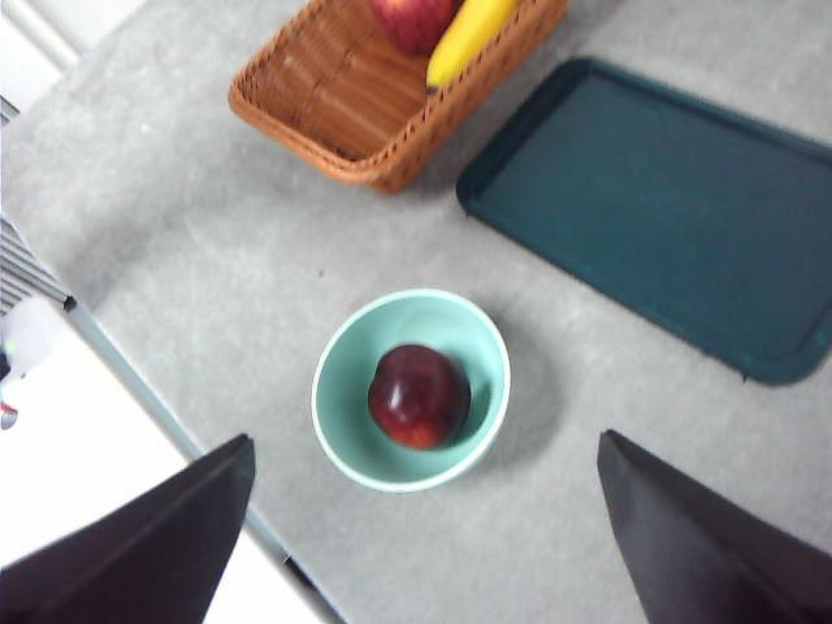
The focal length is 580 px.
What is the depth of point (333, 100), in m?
0.538
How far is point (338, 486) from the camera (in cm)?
38.4
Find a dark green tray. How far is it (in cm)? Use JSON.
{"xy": [663, 209], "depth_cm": 39.8}
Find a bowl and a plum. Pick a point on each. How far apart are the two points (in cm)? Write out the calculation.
Bowl: at (341, 358), depth ~ 37.9 cm
Plum: at (419, 397), depth ~ 33.5 cm
Difference in the image plane ~ 5.4 cm
Depth difference = 37.9 - 33.5 = 4.4 cm
Total distance = sqrt(difference in the image plane**2 + depth difference**2) = sqrt(5.4**2 + 4.4**2) = 7.0 cm
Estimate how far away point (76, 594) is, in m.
0.070
